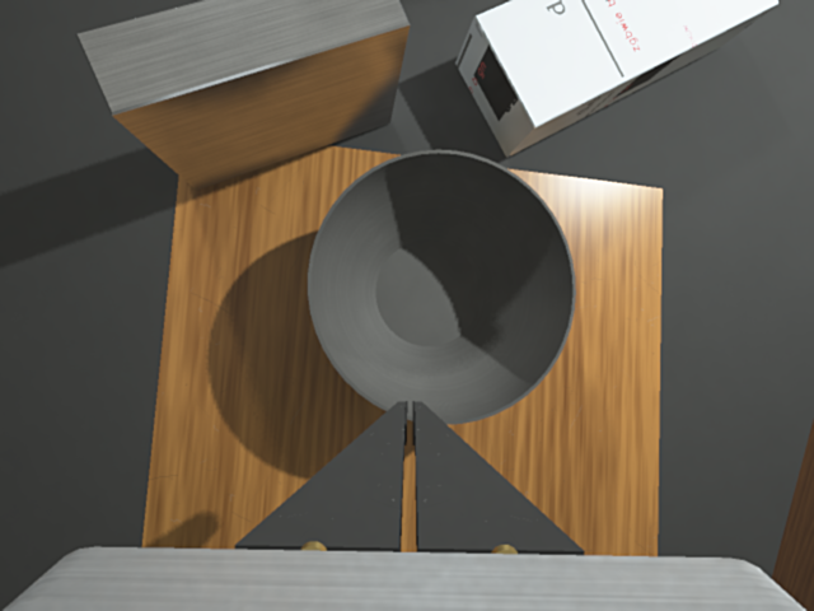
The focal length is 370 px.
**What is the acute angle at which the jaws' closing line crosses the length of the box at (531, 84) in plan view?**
30°.

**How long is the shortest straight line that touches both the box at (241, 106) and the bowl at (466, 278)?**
43 millimeters.

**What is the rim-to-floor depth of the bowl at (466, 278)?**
51 millimeters.

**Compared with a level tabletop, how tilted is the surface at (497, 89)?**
90°.

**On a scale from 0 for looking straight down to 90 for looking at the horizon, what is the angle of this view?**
9°.

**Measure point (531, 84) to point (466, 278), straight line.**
123 millimeters.

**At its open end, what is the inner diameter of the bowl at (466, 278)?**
142 millimeters.

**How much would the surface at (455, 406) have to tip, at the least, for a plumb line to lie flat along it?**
22°.

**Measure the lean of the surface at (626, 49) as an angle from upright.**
90°.

